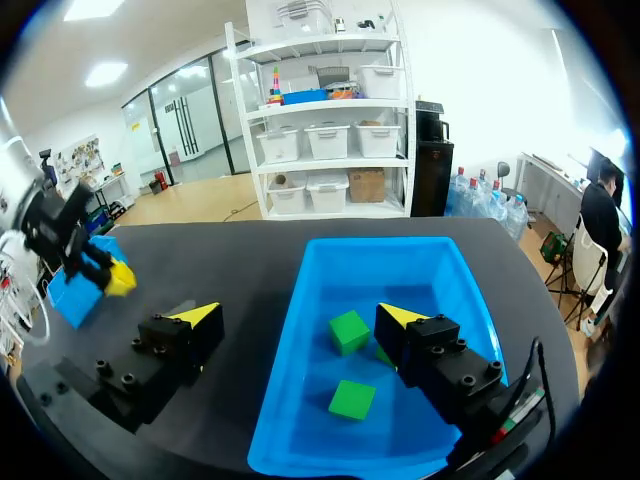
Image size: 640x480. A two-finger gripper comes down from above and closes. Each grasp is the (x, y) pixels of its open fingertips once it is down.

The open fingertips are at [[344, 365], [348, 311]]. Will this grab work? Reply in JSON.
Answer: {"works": true}

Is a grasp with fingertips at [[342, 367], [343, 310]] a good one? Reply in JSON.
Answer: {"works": true}

